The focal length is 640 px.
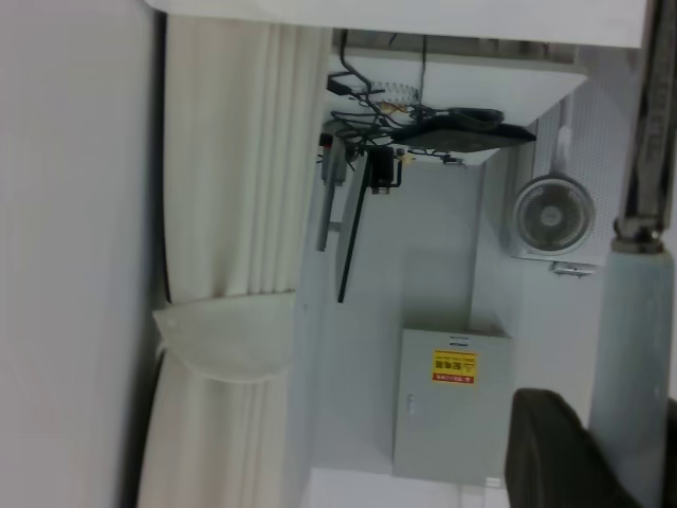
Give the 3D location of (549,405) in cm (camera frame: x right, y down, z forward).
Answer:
(3.8, 2.6, 11.5)

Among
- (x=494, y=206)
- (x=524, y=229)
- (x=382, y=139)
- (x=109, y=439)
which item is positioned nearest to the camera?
(x=109, y=439)

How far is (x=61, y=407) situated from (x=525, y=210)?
2.154 metres

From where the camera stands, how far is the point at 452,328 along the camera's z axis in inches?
114.63

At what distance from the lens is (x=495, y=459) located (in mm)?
2836

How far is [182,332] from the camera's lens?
748 millimetres

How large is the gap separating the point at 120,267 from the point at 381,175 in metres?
1.564

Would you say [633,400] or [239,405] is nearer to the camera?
[633,400]

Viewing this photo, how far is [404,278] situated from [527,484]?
2.853m

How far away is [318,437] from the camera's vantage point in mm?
3007

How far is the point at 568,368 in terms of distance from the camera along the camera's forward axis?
2832 mm

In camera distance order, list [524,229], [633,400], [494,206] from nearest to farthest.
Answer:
[633,400], [524,229], [494,206]

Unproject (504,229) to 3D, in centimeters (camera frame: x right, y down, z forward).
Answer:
(76.1, -13.7, 287.1)

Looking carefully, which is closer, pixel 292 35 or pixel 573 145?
pixel 292 35

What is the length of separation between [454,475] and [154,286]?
238.1 cm

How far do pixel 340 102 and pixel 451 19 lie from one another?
32.35 inches

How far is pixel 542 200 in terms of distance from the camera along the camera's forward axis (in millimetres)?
2472

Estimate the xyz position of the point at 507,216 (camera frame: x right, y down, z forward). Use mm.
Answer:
(770, -193, 2852)

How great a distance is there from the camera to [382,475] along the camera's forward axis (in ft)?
9.712

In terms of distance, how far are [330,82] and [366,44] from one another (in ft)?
0.663

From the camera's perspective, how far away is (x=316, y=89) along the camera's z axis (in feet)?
2.549

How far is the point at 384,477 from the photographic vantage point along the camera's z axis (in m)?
2.956
